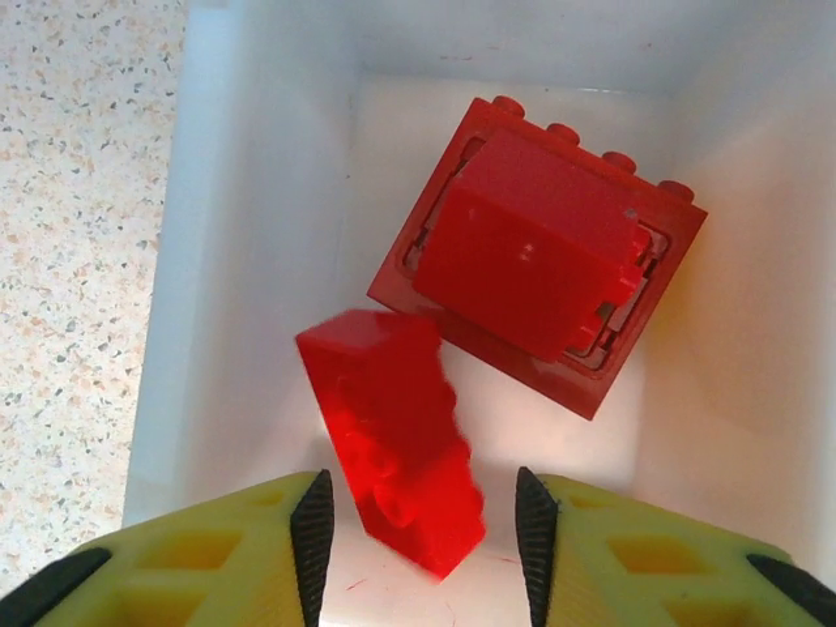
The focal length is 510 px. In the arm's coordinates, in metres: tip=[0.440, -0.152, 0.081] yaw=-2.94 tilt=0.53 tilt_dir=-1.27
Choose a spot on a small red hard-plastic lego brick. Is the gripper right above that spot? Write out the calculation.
Small red hard-plastic lego brick: pixel (384, 392)
Spot straight below the gripper: (431, 469)
Gap right in the picture ≈ -0.010 m
Gap up in the picture ≈ 0.018 m
Picture right, in the arm's axes = (cos(yaw), sin(yaw)) = (cos(-2.94), sin(-2.94)) = (-0.980, -0.200)
Picture up, in the arm's axes = (-sin(yaw), cos(yaw)) = (0.200, -0.980)
Move = gap right × picture right + gap up × picture up = -0.010 × (-0.980, -0.200) + 0.018 × (0.200, -0.980) = (0.013, -0.016) m
Target = tip + move = (0.440, -0.152) + (0.013, -0.016) = (0.453, -0.168) m
Distance to move = √(0.013² + (-0.016)²) = 0.021 m
Lined up (within 0.02 m)? 0.021 ≥ 0.02, so no
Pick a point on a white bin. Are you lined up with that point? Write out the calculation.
White bin: pixel (323, 107)
Spot straight below the gripper: (431, 469)
Gap right in the picture ≈ -0.028 m
Gap up in the picture ≈ 0.089 m
Picture right, in the arm's axes = (cos(yaw), sin(yaw)) = (cos(-2.94), sin(-2.94)) = (-0.980, -0.200)
Picture up, in the arm's axes = (-sin(yaw), cos(yaw)) = (0.200, -0.980)
Move = gap right × picture right + gap up × picture up = -0.028 × (-0.980, -0.200) + 0.089 × (0.200, -0.980) = (0.045, -0.082) m
Target = tip + move = (0.440, -0.152) + (0.045, -0.082) = (0.485, -0.234) m
Distance to move = √(0.045² + (-0.082)²) = 0.094 m
Lined up (within 0.02 m)? 0.094 ≥ 0.02, so no
